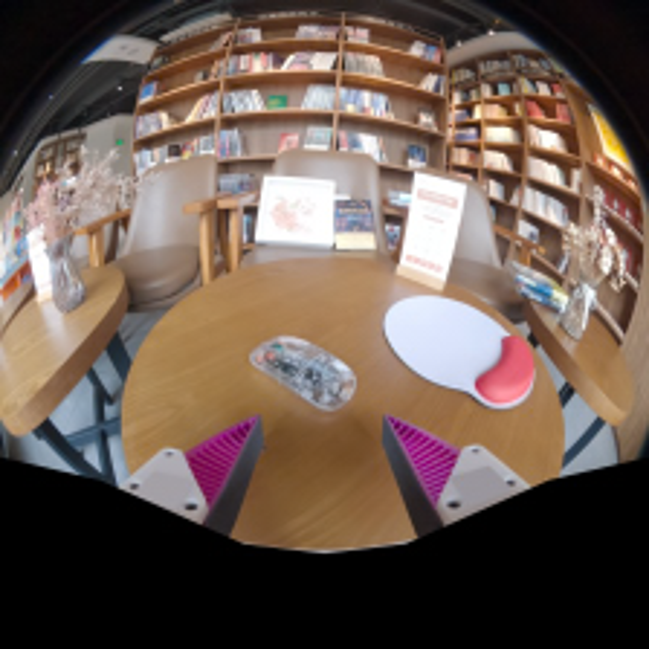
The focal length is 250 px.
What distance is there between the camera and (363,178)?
96.0cm

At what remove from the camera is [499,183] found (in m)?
2.052

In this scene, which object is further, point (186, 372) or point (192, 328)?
point (192, 328)

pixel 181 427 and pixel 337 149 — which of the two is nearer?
pixel 181 427

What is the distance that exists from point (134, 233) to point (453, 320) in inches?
50.45

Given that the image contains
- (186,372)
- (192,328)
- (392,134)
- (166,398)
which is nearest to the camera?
(166,398)

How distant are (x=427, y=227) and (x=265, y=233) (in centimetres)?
65.3

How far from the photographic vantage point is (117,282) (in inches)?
15.87

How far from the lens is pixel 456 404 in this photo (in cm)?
24.5

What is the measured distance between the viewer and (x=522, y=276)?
0.527 m

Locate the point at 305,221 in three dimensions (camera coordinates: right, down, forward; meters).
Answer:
(-0.075, -0.397, 0.934)

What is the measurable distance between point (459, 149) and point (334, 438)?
13.116 ft

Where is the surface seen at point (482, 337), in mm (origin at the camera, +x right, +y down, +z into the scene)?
(250, 22, 346)

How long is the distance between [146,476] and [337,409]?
188 mm

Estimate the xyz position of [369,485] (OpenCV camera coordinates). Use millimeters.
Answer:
(36, 130, 171)

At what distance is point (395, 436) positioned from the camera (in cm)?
12.2

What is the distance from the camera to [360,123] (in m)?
1.559

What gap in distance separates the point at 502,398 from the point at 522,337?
20.9 cm

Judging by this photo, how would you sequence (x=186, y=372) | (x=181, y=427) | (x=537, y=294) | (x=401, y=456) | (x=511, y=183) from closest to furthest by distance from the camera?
(x=401, y=456), (x=181, y=427), (x=186, y=372), (x=537, y=294), (x=511, y=183)

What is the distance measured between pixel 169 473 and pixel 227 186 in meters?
2.019

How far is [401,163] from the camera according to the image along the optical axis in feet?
6.006

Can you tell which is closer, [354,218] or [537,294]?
[537,294]

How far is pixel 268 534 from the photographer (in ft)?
0.422
